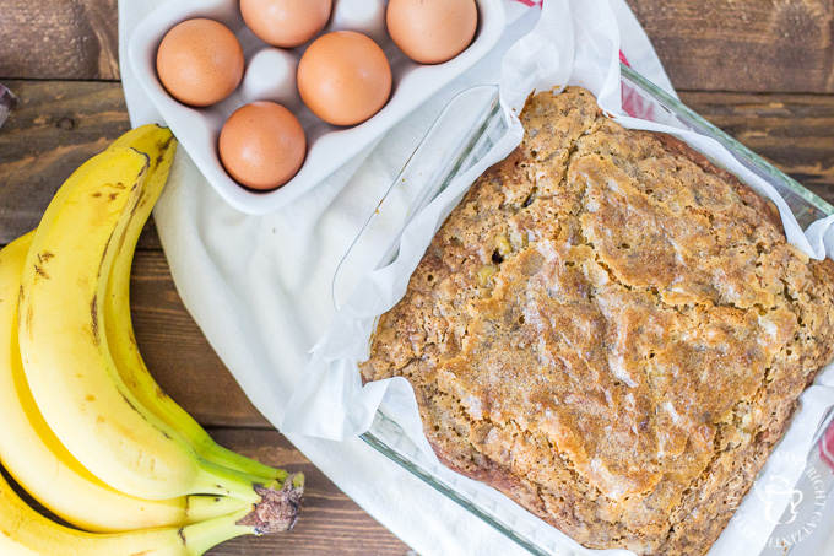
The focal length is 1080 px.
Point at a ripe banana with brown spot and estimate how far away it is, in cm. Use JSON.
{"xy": [85, 347], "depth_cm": 52.0}
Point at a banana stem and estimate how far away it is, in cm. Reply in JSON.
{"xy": [259, 495], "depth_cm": 54.0}
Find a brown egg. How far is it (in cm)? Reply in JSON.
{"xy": [344, 77], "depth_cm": 52.8}
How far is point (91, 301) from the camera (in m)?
0.53
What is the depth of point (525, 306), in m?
0.50
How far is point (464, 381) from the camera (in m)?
0.49
